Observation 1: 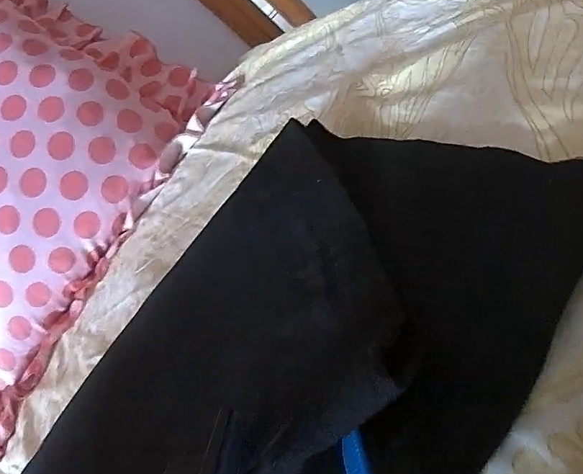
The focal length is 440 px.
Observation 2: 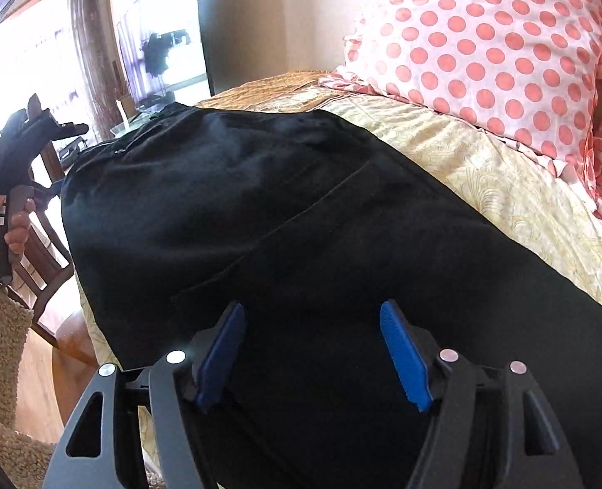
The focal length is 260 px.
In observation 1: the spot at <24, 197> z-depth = 38 cm
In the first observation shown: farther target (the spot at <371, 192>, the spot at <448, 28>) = The spot at <448, 28>
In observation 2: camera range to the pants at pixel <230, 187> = 19 cm
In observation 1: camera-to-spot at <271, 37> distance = 69 cm
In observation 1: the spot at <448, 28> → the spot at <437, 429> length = 22 cm
